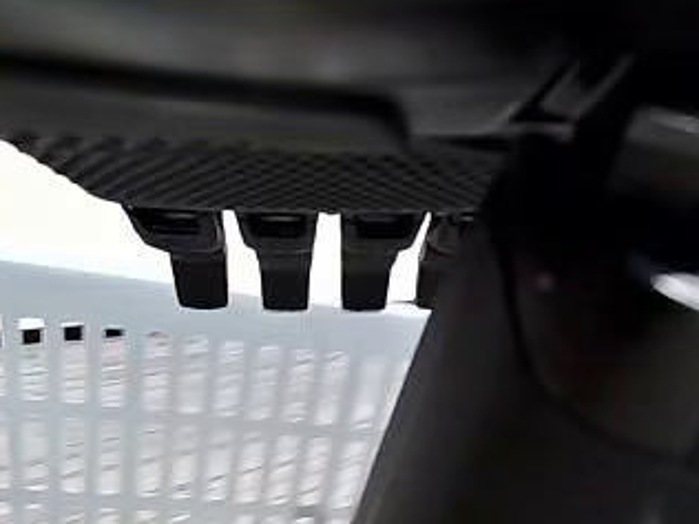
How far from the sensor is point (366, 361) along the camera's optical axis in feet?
0.951

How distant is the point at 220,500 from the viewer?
0.293m

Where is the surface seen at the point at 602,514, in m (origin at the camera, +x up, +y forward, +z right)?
(-0.022, 0.057, 0.023)

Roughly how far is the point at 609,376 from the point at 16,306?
26.3cm

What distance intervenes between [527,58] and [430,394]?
1.24 inches

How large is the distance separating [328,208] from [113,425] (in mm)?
231

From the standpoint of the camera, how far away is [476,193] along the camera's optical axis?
0.233ft

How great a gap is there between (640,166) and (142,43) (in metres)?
0.039

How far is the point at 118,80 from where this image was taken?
0.186 ft

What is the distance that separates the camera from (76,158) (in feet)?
0.244

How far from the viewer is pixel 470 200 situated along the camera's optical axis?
74 mm

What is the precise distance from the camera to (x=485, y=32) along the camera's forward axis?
0.050 meters

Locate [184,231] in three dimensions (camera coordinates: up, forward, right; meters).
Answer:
(0.006, 0.138, -0.033)

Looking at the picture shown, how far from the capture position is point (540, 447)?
57 millimetres

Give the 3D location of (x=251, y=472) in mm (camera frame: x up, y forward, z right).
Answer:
(-96, 293, -44)

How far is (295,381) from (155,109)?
237 mm

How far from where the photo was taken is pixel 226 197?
8.7 cm
